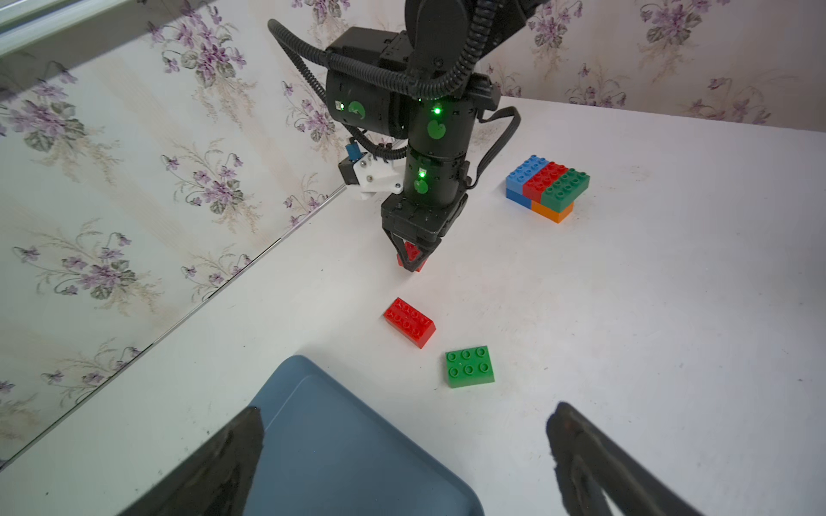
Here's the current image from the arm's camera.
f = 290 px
Between the green brick near column 470, row 366 and the joined block near column 545, row 181, the end effector is closest to the green brick.
Measured left/right from the fingertips, the blue-grey tray near column 339, row 446 sits 3 inches to the left.
The gap between the jaw tips and the loose red oblong brick near column 409, row 322 is about 11 inches.
In the pointing direction, the distance still to close between the jaws and the blue-grey tray near column 339, row 446 is 5 inches.
The up/down offset of the blue-grey tray near column 339, row 446 from the tool axis, in the gripper frame, is 9 inches down.
